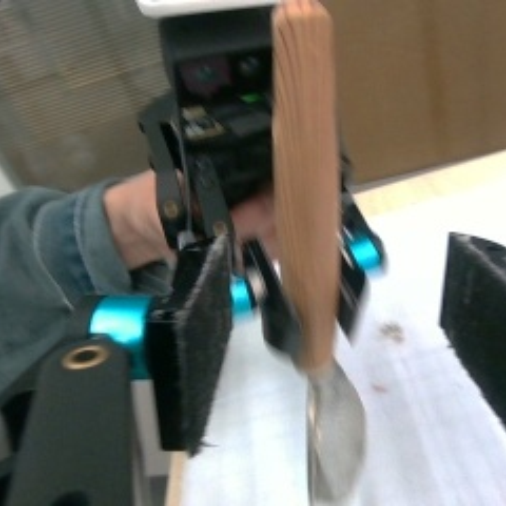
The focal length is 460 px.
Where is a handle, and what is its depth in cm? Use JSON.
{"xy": [304, 123], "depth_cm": 11.7}
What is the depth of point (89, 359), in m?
0.066
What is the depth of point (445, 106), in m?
1.826
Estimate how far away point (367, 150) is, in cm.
190.4
